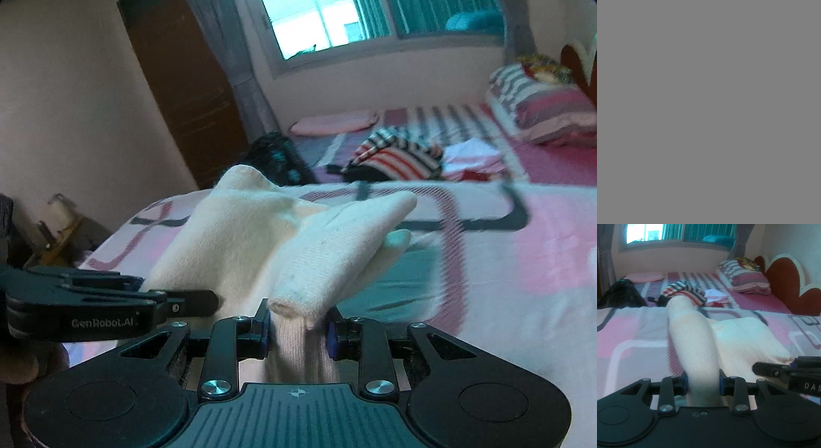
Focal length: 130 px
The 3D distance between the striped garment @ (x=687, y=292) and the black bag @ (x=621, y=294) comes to 43.3 centimeters.
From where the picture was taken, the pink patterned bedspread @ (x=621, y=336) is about 28.8 centimeters away.
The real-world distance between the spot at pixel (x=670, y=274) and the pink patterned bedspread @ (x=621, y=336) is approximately 152.2 centimeters.
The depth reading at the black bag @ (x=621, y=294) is 61.3 centimeters.
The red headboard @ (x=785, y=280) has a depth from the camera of 128.1 centimeters.
